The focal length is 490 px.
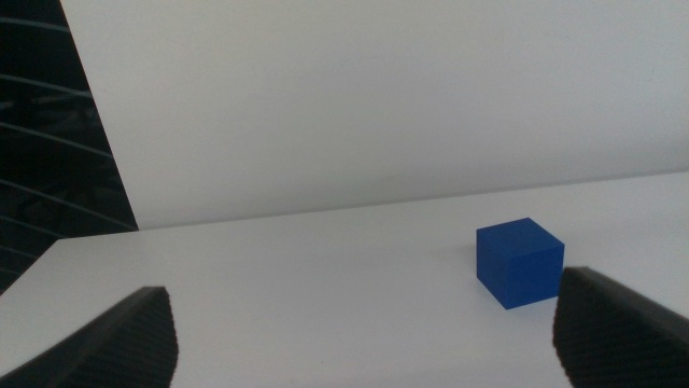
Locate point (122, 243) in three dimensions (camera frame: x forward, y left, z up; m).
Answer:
(0.582, 0.270, -0.055)

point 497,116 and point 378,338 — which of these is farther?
point 497,116

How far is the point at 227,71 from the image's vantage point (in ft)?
1.863

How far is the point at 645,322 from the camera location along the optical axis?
8.7 cm

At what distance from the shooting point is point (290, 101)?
1.926 feet

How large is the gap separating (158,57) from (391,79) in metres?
0.269

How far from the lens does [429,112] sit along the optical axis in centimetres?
60.3

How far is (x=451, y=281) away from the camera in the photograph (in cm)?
44.6

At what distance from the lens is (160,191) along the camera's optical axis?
24.69 inches

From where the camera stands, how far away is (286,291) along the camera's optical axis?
18.04 inches

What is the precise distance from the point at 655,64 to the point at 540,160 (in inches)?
6.75

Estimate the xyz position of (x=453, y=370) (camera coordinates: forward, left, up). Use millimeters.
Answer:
(353, -75, -125)

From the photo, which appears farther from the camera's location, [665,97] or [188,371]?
[665,97]

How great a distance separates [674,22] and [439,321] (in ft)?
1.533

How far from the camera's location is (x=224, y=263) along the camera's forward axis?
516mm

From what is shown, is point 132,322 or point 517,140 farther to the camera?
point 517,140

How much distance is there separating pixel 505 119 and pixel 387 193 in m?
0.176

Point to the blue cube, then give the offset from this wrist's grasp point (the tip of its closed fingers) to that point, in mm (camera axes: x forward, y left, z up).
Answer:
(519,262), offset (267, -130, -24)
